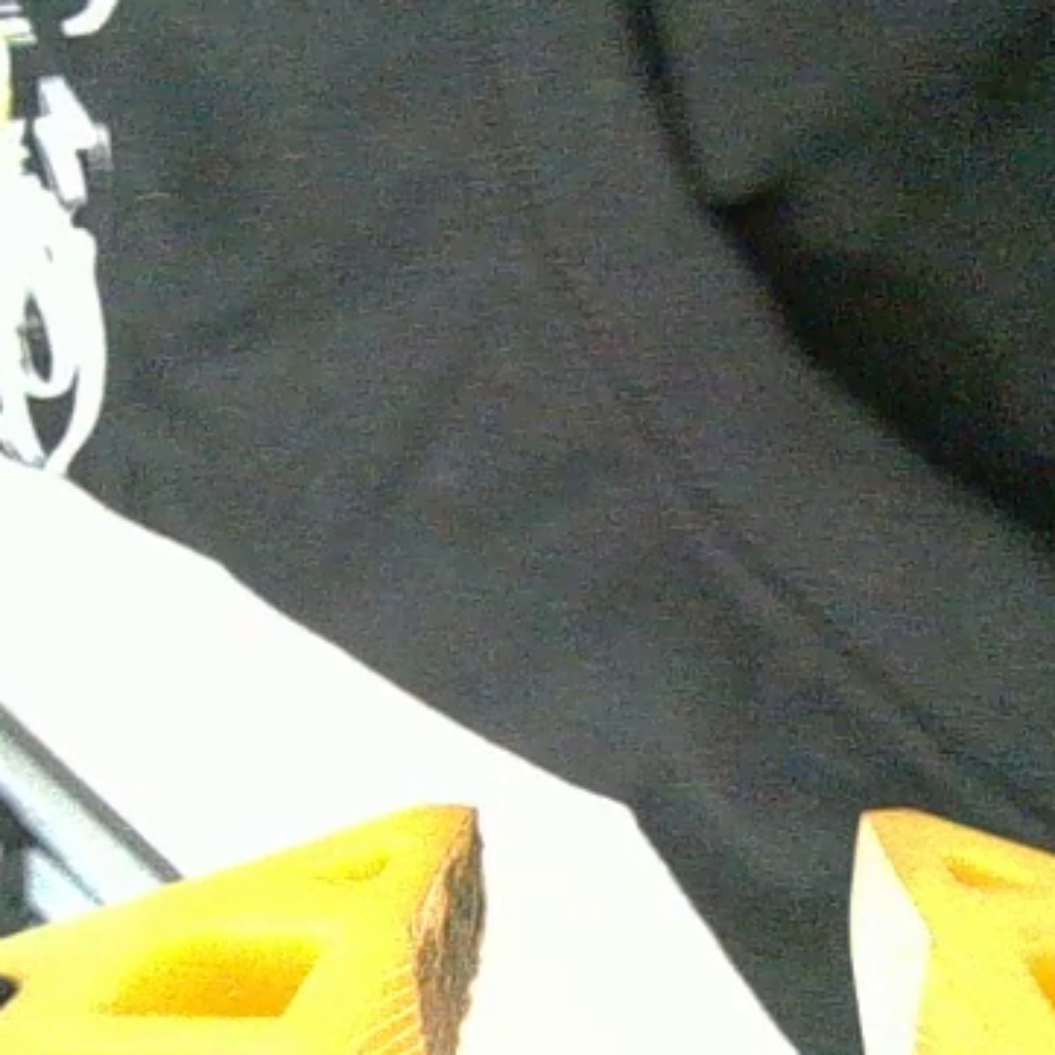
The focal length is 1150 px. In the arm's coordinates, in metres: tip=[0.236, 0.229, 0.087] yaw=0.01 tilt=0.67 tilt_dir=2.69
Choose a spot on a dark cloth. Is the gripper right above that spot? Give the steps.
Dark cloth: pixel (697, 302)
Where the gripper would land: (926, 671)
Error right in the image ~ -0.029 m
Error up in the image ~ 0.042 m
Image right, in the arm's axes = (cos(yaw), sin(yaw)) = (cos(0.01), sin(0.01)) = (1.000, 0.010)
Image up, in the arm's axes = (-sin(yaw), cos(yaw)) = (-0.010, 1.000)
Move = error right * image right + error up * image up = -0.029 * (1.000, 0.010) + 0.042 * (-0.010, 1.000) = (-0.029, 0.042) m
Target = tip + move = (0.236, 0.229) + (-0.029, 0.042) = (0.207, 0.271) m
Distance to move = sqrt((-0.029)**2 + 0.042**2) = 0.051 m
Lined up (within 0.02 m)? 0.051 >= 0.02, so no
